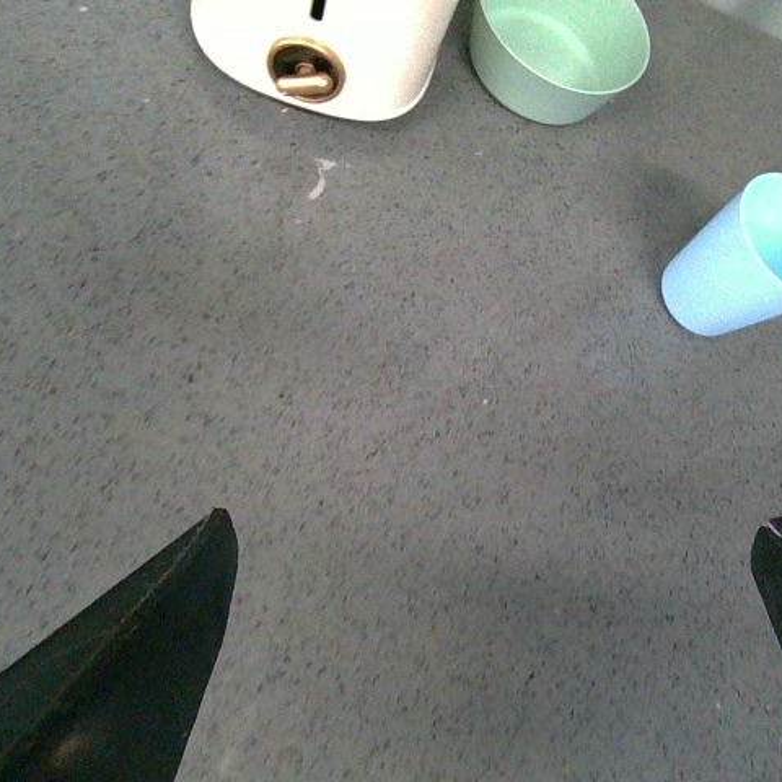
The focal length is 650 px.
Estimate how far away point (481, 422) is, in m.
0.347
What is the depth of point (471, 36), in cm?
40.6
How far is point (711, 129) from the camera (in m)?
0.482
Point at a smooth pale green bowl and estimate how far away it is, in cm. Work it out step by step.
Position in the image: (553, 57)
Edge pixels: (473, 61), (647, 61)
Span in pixels = 647 − 473 = 174 px
True span ≈ 11.1 cm
Depth = focal length × true span / span in pixels = 650 × 11.1 / 174 = 41.5 cm
